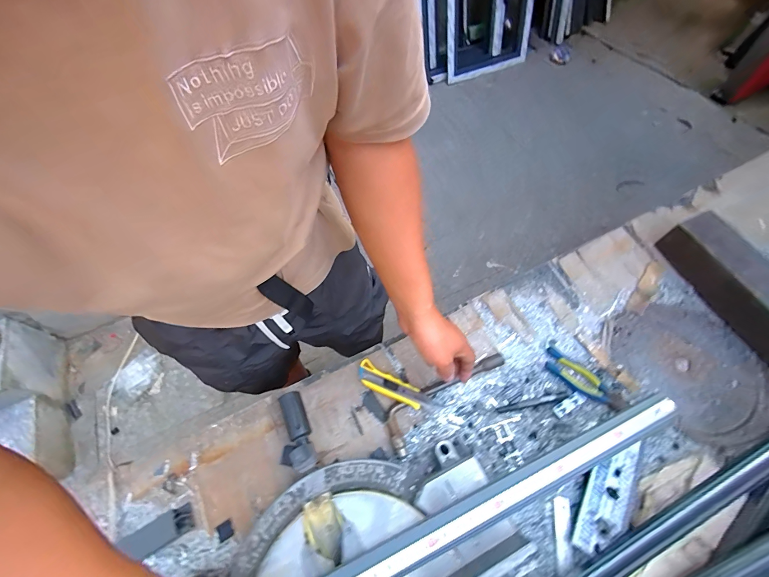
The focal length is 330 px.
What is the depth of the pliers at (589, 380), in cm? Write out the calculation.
Edges: (546, 351), (625, 407)
Real size across the view ≈ 17.7 cm
Size in pixels = √((625 - 546)² + (407 - 351)²) = 97 px
Distance = focal length · real size / size in pixels = 330 · 17.7 / 97 = 60.2 cm
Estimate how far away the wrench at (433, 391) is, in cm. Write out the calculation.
Edges: (394, 452), (500, 353)
Real size across the view ≈ 26.4 cm
Size in pixels = √((500 - 394)² + (452 - 353)²) = 145 px
Distance = focal length · real size / size in pixels = 330 · 26.4 / 145 = 60.1 cm
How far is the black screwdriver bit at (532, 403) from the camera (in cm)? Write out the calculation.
Edges: (495, 409), (569, 395)
Real size across the view ≈ 13.5 cm
Size in pixels = √((569 - 495)² + (409 - 395)²) = 75 px
Distance = focal length · real size / size in pixels = 330 · 13.5 / 75 = 59.4 cm
